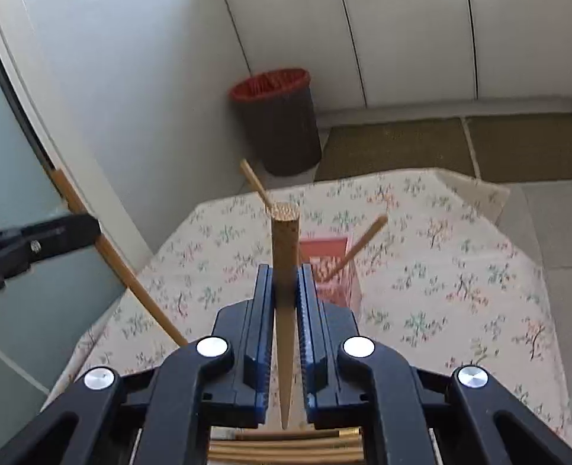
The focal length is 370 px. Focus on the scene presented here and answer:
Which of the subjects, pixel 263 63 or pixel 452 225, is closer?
pixel 452 225

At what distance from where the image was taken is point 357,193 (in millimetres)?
594

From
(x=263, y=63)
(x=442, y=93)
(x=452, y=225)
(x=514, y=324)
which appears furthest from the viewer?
(x=263, y=63)

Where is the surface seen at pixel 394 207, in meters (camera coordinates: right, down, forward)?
(0.169, -0.037, 0.553)

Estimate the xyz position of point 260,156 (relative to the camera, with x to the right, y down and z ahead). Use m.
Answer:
(-0.088, -0.257, 1.223)

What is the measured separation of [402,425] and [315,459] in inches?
12.71

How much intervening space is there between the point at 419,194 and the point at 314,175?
2.087 feet

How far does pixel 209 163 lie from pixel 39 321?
714 millimetres

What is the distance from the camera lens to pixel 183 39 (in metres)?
0.900

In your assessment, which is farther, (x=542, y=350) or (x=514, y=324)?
(x=514, y=324)

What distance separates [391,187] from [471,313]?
263mm

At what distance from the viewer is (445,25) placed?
932mm

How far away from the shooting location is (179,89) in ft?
2.987

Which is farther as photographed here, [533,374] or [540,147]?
[540,147]

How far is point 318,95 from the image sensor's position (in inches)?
49.46

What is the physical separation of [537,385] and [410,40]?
41.96 inches

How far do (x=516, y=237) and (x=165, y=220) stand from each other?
86.3 centimetres

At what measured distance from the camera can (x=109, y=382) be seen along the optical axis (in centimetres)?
6.9

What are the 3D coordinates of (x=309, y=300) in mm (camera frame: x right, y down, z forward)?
(7, 19, 103)

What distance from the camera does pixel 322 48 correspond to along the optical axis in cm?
112.0

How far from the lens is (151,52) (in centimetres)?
79.0

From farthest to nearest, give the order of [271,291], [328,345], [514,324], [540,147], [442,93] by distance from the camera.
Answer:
[442,93] > [540,147] > [514,324] > [271,291] > [328,345]

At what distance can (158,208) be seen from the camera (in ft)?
2.845
